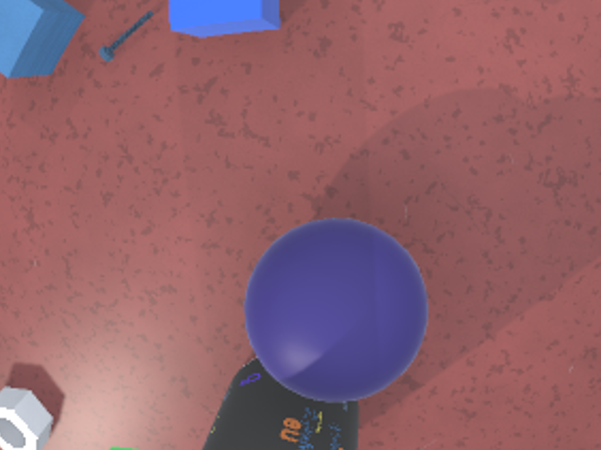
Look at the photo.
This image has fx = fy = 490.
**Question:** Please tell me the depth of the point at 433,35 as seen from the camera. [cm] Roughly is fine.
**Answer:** 17

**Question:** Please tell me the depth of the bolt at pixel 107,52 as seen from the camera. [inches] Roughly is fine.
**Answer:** 7

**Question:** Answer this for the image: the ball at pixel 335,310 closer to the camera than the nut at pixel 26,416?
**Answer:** Yep.

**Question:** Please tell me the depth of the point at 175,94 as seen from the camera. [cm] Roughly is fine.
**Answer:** 19

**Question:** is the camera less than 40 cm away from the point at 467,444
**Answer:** Yep.

